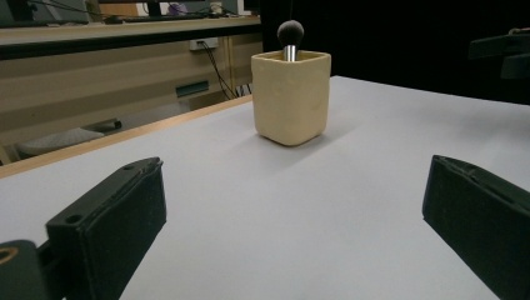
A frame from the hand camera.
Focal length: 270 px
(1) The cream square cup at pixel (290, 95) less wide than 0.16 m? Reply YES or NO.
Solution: YES
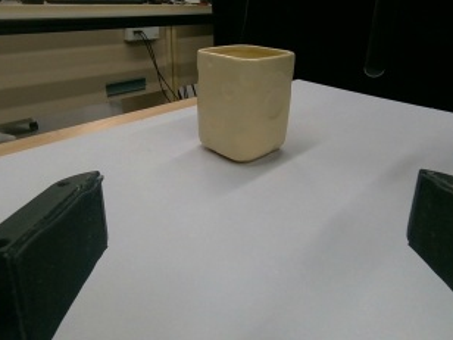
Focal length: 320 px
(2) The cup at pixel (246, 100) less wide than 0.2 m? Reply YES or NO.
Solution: YES
